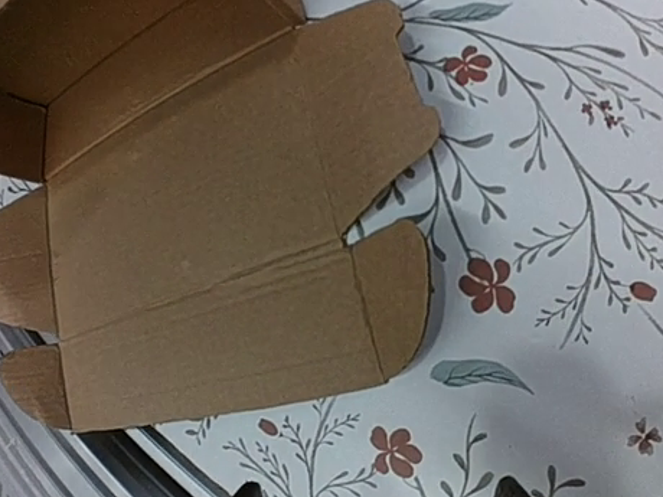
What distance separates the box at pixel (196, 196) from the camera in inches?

7.7

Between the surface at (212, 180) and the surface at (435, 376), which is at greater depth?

surface at (212, 180)

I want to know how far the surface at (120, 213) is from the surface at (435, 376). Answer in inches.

6.2

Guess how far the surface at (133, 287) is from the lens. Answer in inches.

8.2

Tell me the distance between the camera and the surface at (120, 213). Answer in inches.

8.5

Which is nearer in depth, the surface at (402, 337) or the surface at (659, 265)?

surface at (659, 265)

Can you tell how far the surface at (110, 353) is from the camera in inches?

8.3

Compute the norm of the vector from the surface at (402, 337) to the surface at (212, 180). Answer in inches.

3.9

